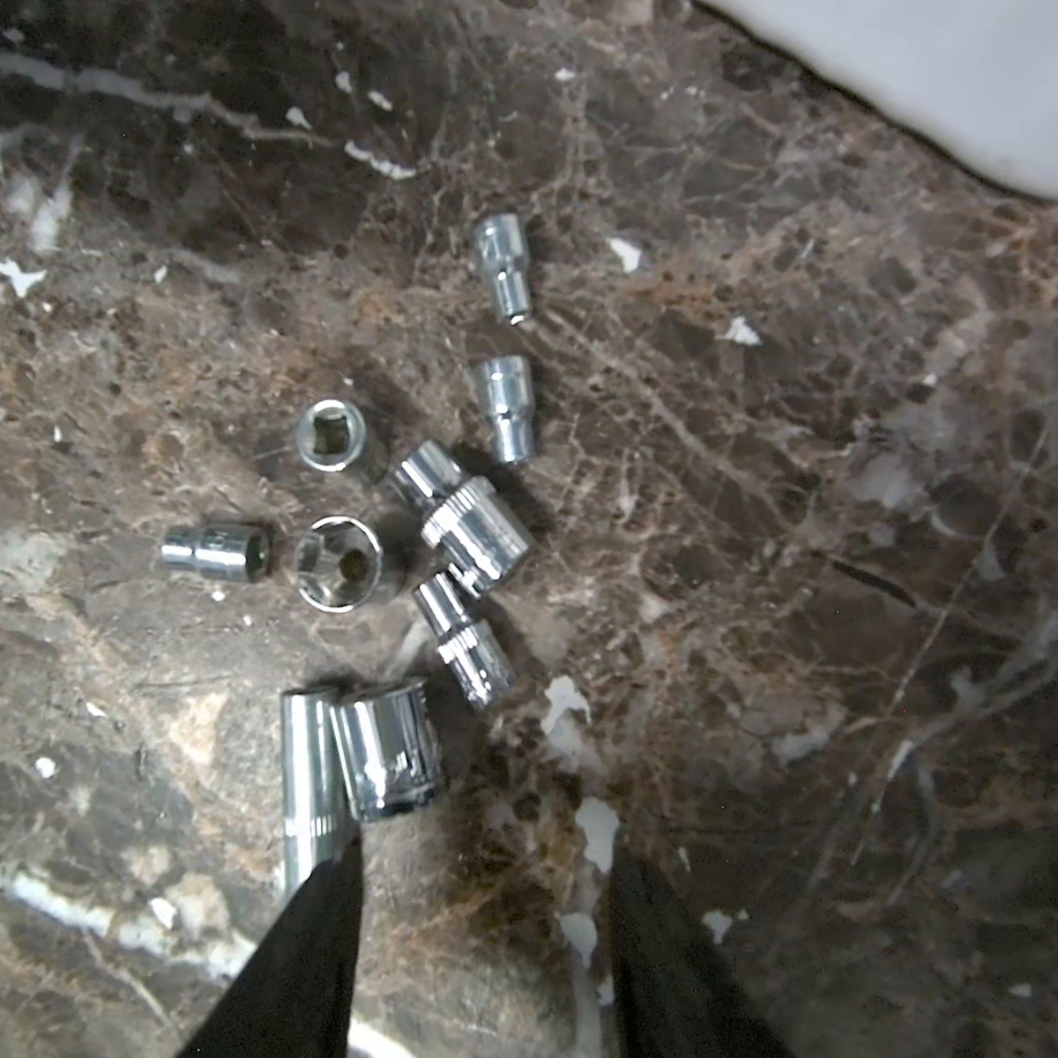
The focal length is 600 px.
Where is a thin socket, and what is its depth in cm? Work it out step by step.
Pixel: (223, 553)
Edges: (159, 549), (269, 554)
Apparent span = sqrt((269 - 159)^2 + (554 - 549)^2) = 110 px
Physical span ≈ 2.2 cm
Distance from the camera = focal length * physical span / apparent span = 600 * 2.2 / 110 = 12.0 cm
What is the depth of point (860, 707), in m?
0.116
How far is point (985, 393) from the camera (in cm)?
11.7
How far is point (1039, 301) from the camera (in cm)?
11.7
